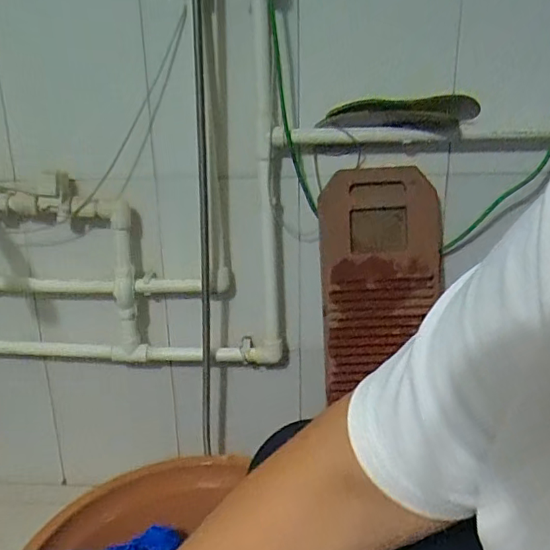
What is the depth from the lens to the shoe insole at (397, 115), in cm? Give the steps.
Edge pixels: (327, 113), (480, 113)
Physical span parallel to the image plane ~ 23.6 cm
Span in pixels = 480 - 327 = 153 px
Focal length ~ 540 px
Distance = focal length * physical span / span in pixels = 540 * 23.6 / 153 = 83.3 cm
